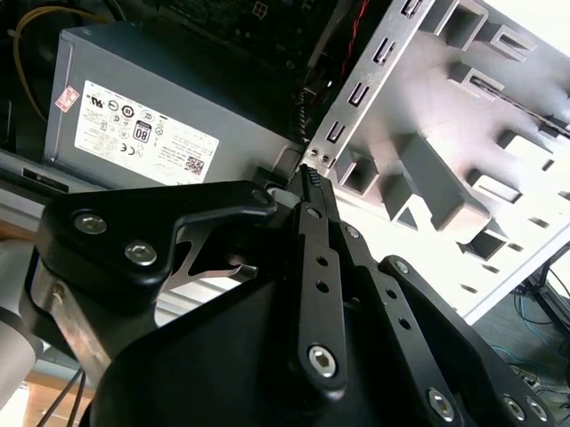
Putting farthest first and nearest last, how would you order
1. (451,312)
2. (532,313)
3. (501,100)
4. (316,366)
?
(532,313) → (501,100) → (451,312) → (316,366)

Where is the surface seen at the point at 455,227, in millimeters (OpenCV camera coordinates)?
(118, 11, 241)

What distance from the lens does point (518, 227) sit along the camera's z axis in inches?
16.16

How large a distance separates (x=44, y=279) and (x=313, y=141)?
0.457ft

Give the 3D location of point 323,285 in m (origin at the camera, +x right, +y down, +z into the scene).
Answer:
(0.010, 0.018, 0.087)

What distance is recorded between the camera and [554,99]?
0.326m

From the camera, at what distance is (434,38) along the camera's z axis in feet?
0.998

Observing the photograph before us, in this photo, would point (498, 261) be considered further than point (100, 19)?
Yes

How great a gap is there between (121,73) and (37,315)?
143 mm

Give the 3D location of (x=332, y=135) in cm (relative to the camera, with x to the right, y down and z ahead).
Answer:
(2.5, -3.9, 18.4)

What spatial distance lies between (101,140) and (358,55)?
0.152 meters

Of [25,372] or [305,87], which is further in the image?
[25,372]

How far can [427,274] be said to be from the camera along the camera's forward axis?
1.487 feet

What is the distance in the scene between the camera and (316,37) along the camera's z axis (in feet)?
0.978

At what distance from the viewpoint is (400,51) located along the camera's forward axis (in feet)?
0.526

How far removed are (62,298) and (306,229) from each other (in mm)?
67

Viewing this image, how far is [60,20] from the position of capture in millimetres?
306

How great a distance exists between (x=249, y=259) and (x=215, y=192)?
2.4 centimetres

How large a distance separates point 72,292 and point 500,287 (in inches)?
20.42

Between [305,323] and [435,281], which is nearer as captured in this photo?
[305,323]

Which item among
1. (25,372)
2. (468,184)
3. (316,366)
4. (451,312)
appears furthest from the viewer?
(25,372)

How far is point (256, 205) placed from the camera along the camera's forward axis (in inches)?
4.38

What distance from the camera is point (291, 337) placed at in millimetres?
67
